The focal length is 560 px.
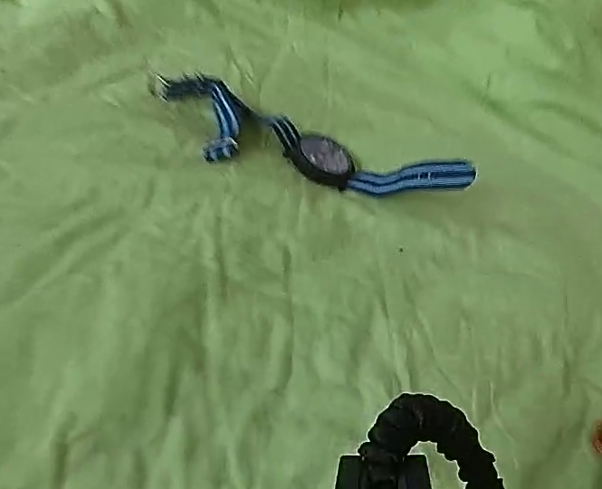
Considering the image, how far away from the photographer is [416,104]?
43.3cm

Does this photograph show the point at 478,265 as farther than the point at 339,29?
No

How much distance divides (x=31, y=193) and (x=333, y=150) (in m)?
0.19

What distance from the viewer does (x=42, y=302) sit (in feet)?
0.78

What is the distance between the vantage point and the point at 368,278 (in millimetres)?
304

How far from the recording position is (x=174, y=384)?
0.23 meters

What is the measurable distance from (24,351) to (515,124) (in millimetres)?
400

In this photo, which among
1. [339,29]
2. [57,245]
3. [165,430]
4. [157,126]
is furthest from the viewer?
[339,29]

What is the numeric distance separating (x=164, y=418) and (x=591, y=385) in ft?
0.77

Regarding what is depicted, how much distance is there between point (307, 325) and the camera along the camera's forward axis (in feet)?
0.90

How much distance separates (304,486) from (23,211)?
0.652ft

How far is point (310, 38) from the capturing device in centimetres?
44.7

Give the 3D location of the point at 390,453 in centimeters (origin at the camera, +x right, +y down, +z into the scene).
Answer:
(1.8, 4.3, 10.9)

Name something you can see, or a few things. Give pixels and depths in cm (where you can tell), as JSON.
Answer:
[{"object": "green bedsheet", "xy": [118, 358], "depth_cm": 23.2}, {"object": "black bracelet", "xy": [462, 448]}]

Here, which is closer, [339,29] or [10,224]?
[10,224]

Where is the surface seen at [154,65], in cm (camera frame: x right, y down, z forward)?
(-10.8, -13.1, 38.1)

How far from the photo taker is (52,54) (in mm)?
359

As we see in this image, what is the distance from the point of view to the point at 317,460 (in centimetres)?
22.6
